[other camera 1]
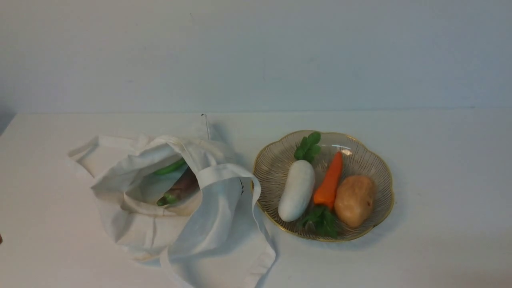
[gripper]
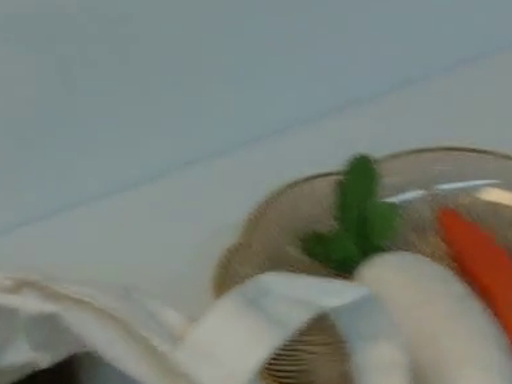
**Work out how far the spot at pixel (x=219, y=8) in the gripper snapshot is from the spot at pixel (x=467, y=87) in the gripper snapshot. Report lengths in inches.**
8.9 inches

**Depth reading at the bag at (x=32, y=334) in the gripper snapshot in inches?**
16.8 inches

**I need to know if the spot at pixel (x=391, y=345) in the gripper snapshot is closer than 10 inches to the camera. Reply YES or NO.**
NO

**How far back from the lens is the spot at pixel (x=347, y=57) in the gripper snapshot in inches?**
30.8 inches

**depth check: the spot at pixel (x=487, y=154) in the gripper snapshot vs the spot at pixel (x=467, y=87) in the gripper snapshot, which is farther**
The spot at pixel (x=467, y=87) in the gripper snapshot

